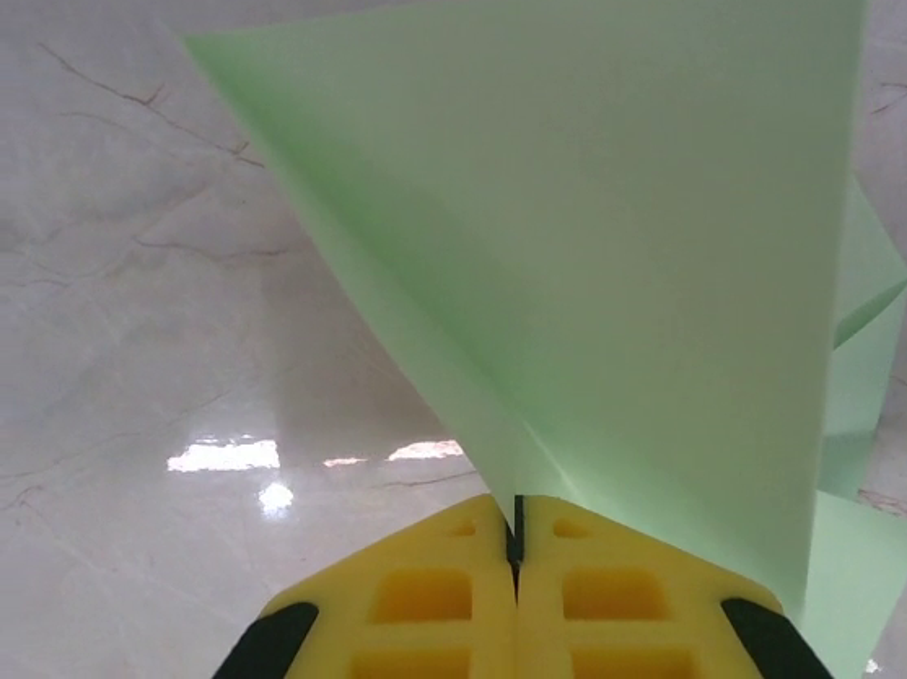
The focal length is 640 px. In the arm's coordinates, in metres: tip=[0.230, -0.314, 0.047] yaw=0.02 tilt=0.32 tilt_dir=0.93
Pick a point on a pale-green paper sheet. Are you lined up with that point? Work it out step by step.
Pale-green paper sheet: at (570, 191)
Where the gripper would land: (484, 443)
Error right in the image ≈ 0.016 m
Error up in the image ≈ 0.047 m
Image right, in the arm's axes = (cos(yaw), sin(yaw)) = (cos(0.02), sin(0.02)) = (1.000, 0.020)
Image up, in the arm's axes = (-sin(yaw), cos(yaw)) = (-0.020, 1.000)
Move = error right × image right + error up × image up = 0.016 × (1.000, 0.020) + 0.047 × (-0.020, 1.000) = (0.015, 0.047) m
New position = tip + move = (0.230, -0.314) + (0.015, 0.047) = (0.245, -0.267) m
Length of the move = √(0.015² + 0.047²) = 0.049 m
Lined up (within 0.02 m)? 0.049 ≥ 0.02, so no
